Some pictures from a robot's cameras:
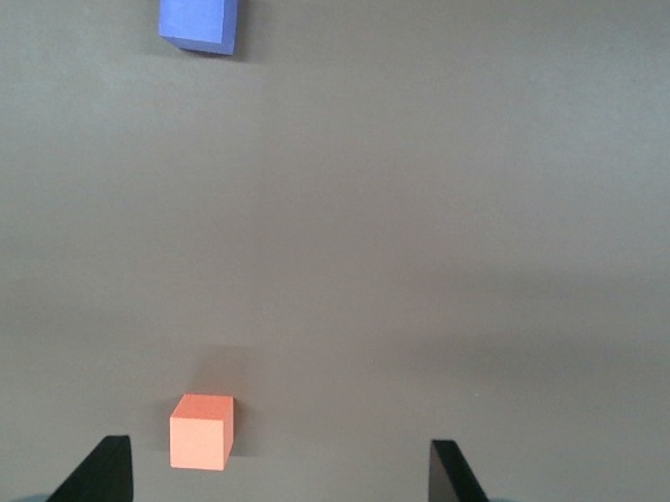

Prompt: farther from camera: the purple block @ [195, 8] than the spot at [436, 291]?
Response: Nope.

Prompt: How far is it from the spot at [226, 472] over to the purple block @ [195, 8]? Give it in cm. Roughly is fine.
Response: 53 centimeters.

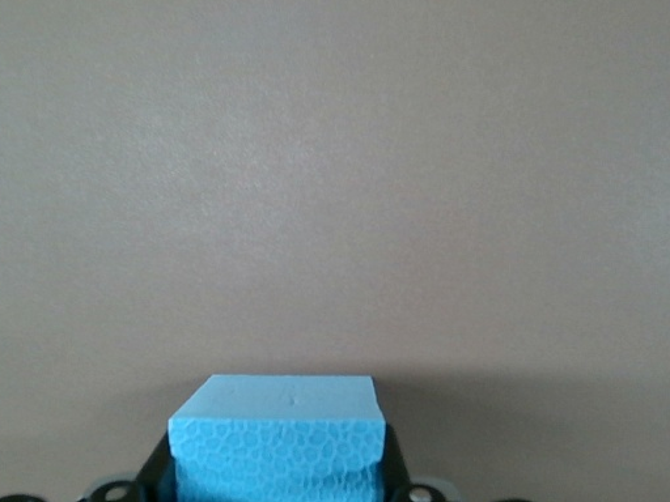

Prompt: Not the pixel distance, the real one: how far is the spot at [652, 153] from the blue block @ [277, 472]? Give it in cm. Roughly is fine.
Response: 18 centimeters.

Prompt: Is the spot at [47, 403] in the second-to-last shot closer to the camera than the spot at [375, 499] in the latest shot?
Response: Nope.

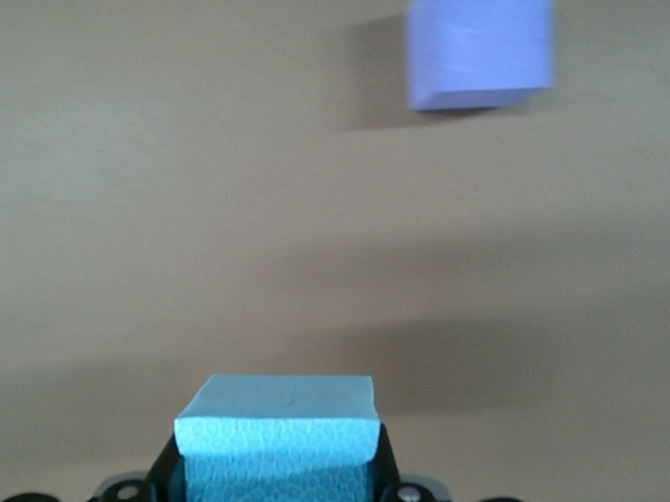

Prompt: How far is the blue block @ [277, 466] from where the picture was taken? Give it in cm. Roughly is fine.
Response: 13 centimeters.

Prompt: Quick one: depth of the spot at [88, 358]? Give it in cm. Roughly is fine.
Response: 32 centimeters.

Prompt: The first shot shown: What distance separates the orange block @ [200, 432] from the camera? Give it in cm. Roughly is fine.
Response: 55 centimeters.

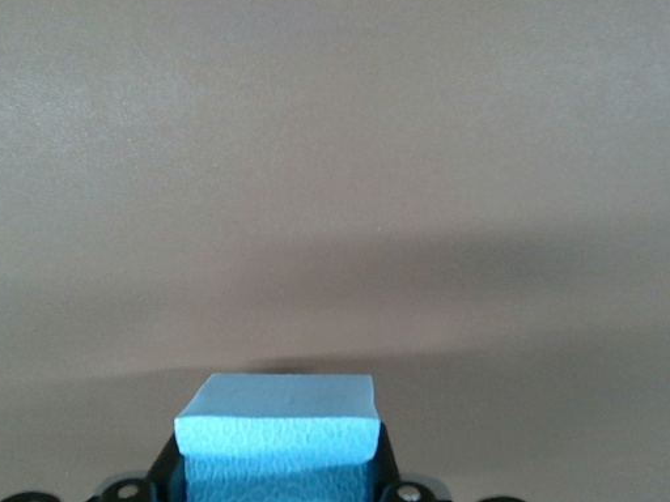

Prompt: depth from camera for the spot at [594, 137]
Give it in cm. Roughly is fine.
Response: 22 centimeters.

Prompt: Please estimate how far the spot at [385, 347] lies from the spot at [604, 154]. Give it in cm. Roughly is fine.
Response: 13 centimeters.

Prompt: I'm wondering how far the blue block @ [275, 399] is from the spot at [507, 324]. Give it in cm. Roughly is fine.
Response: 12 centimeters.

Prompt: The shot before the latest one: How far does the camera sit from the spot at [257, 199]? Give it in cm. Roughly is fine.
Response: 32 centimeters.

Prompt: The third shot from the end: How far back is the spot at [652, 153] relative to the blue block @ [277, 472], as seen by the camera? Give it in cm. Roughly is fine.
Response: 7 centimeters.

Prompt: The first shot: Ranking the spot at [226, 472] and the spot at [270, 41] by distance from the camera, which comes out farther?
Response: The spot at [226, 472].

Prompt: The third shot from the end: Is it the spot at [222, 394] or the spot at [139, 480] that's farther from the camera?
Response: The spot at [222, 394].

